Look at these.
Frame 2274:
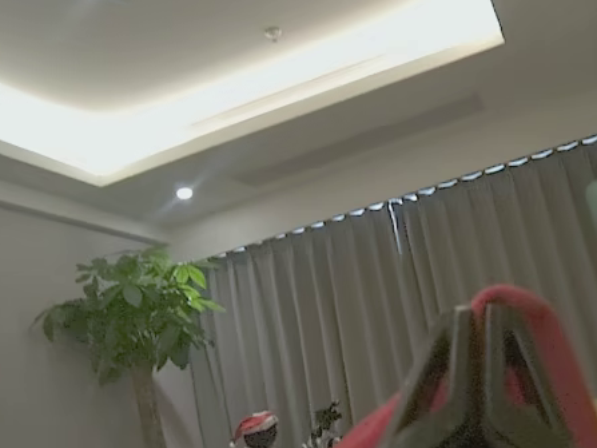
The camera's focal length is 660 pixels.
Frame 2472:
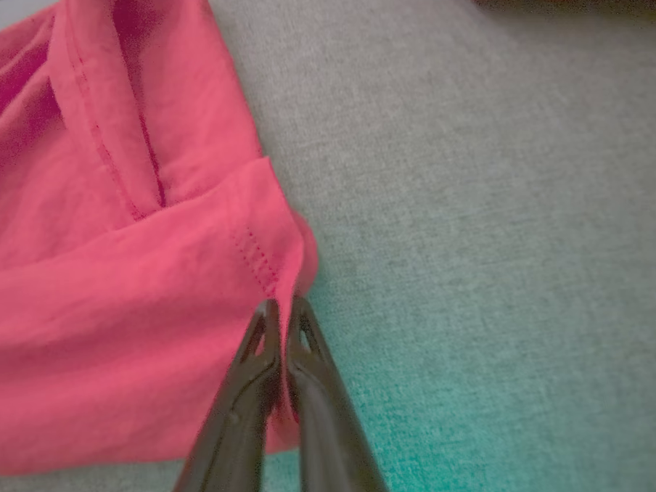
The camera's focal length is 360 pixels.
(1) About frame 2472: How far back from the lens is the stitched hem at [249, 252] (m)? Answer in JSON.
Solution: {"value_m": 0.10}
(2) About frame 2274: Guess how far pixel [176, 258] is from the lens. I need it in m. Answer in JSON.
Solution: {"value_m": 4.60}
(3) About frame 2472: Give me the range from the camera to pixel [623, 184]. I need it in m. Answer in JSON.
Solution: {"value_m": 0.13}
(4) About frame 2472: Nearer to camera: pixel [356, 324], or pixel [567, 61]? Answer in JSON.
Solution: {"value": "pixel [356, 324]"}
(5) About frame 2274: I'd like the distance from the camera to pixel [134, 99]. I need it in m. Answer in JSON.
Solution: {"value_m": 3.49}
